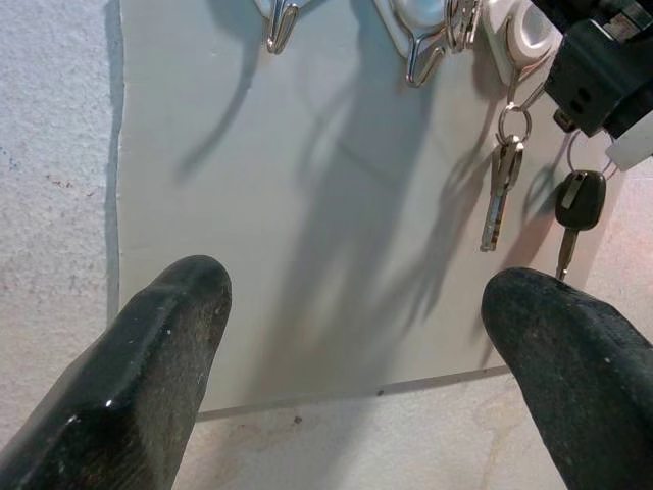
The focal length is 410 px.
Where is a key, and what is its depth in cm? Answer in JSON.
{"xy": [506, 155], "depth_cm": 21.1}
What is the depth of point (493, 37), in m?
0.20
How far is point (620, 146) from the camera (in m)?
0.12
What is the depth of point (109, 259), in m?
0.17
